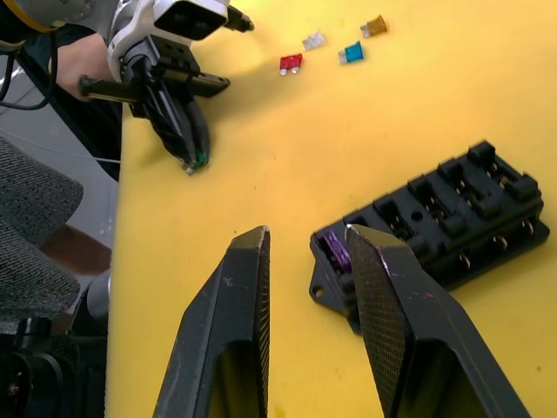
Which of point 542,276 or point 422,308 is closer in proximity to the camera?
point 422,308

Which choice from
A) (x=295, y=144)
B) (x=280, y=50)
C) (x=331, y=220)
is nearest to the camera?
(x=331, y=220)

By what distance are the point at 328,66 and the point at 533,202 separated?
0.609 ft

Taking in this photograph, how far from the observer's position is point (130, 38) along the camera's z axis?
263 millimetres

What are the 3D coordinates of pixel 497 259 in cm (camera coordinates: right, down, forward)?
(9.6, 2.5, 15.1)

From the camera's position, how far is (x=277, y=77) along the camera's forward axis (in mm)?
290

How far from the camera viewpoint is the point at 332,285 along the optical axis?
6.15 inches

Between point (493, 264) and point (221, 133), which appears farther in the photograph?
point (221, 133)

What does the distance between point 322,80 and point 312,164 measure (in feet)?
0.281

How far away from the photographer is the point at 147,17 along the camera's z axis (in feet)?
0.845

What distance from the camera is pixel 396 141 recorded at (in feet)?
0.697

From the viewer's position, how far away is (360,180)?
0.670 ft

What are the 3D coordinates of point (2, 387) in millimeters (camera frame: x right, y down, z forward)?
(-193, 129, 234)

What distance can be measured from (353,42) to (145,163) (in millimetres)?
200

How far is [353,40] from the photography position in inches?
11.29

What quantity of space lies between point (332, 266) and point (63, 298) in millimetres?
629

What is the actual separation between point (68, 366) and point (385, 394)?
1.021 ft

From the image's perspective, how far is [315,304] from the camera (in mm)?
170

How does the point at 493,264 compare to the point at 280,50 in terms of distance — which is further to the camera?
the point at 280,50

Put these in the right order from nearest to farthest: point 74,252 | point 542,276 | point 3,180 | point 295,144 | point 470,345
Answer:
point 470,345, point 542,276, point 295,144, point 3,180, point 74,252

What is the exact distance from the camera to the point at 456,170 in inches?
6.30

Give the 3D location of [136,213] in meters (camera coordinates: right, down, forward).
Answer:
(-0.107, 0.008, 0.252)

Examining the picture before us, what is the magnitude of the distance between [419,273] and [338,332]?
9.8cm
